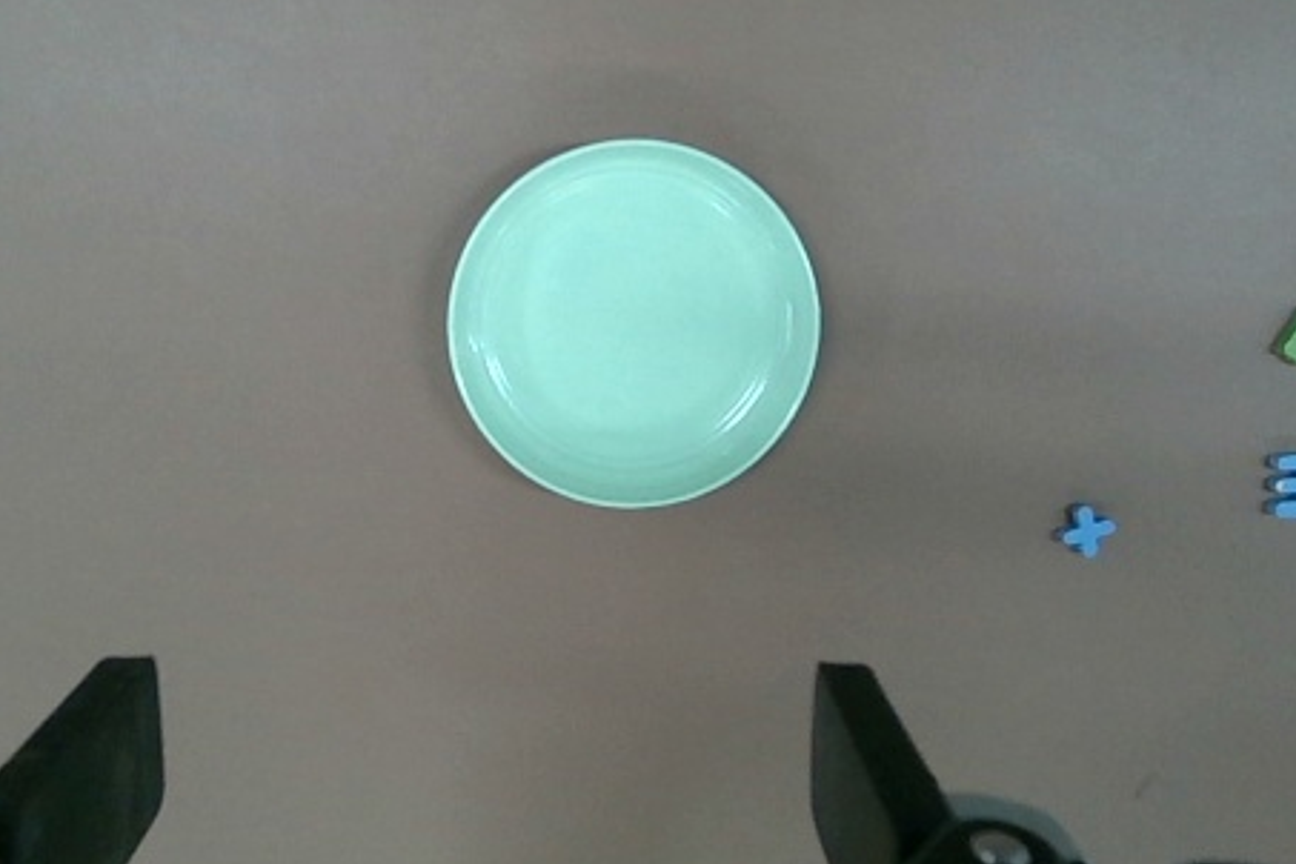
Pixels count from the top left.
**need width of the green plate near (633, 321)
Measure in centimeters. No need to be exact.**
About 20 cm.

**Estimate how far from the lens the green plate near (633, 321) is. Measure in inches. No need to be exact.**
Around 24 in.

